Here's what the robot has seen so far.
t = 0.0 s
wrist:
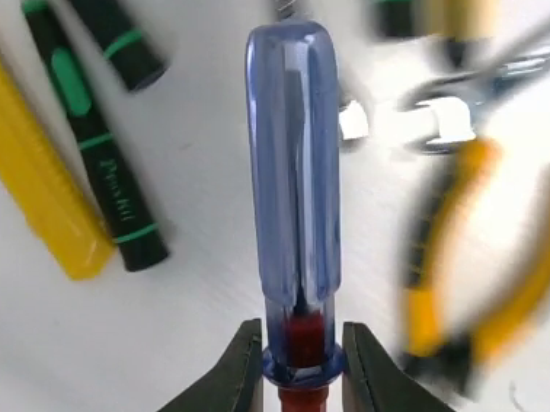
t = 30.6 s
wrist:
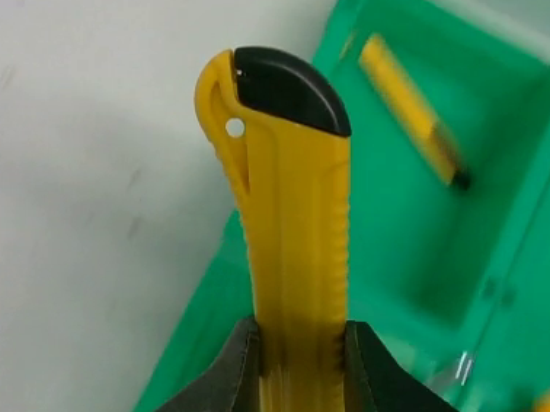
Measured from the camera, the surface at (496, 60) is thirty-one centimetres away.
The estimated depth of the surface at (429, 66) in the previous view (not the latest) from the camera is nineteen centimetres.
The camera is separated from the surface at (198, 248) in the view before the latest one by twenty-two centimetres.
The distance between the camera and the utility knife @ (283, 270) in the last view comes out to thirteen centimetres.
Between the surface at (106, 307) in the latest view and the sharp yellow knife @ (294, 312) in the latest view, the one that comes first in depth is the sharp yellow knife @ (294, 312) in the latest view.
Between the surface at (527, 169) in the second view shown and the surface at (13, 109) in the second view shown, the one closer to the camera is the surface at (527, 169) in the second view shown.
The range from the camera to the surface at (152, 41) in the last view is thirty-four centimetres.
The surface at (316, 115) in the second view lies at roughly eleven centimetres from the camera.
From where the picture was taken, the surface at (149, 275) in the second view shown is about thirty-one centimetres away.
